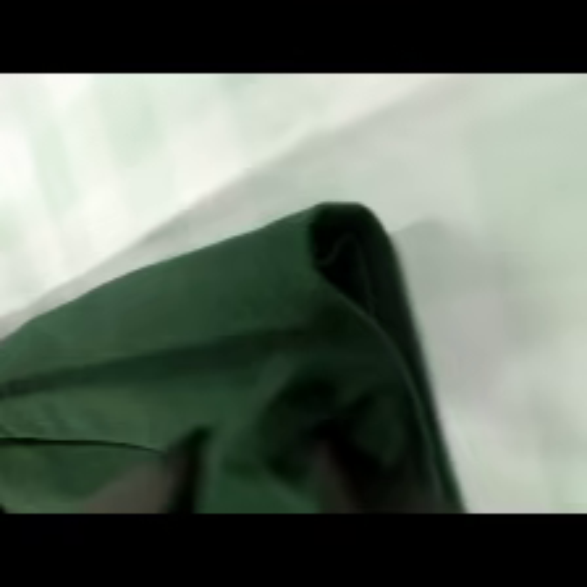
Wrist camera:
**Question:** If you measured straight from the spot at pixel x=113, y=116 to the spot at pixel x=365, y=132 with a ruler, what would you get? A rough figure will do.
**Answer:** 14 centimeters

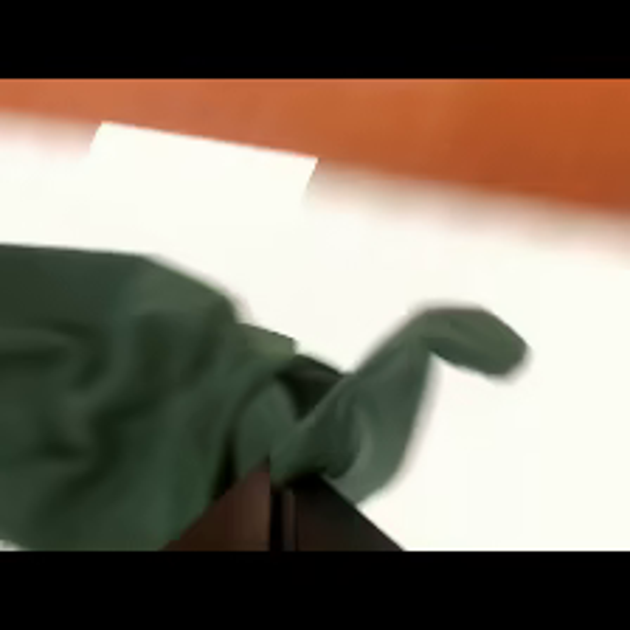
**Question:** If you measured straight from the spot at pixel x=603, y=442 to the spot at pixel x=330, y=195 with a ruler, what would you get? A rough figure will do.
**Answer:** 37 centimeters

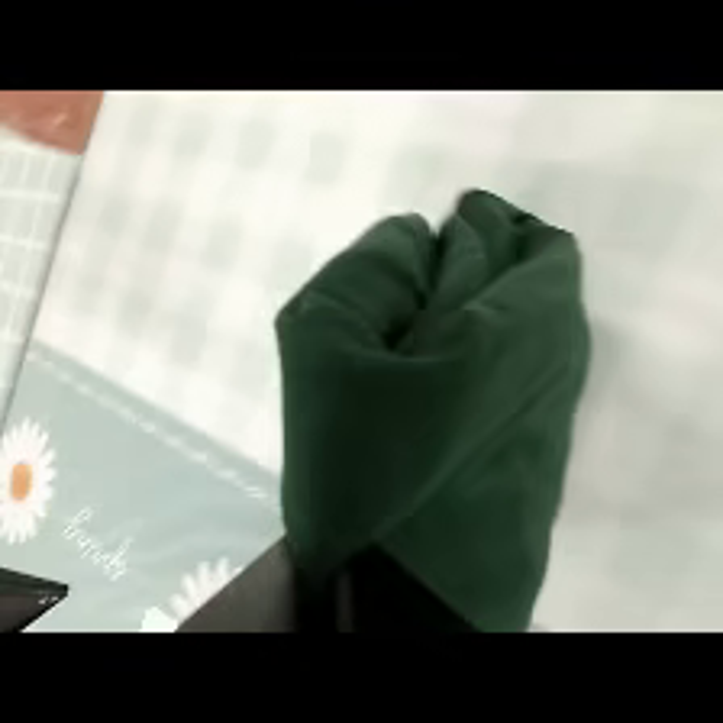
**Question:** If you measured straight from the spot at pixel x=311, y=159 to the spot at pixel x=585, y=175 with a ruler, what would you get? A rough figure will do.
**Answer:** 21 centimeters

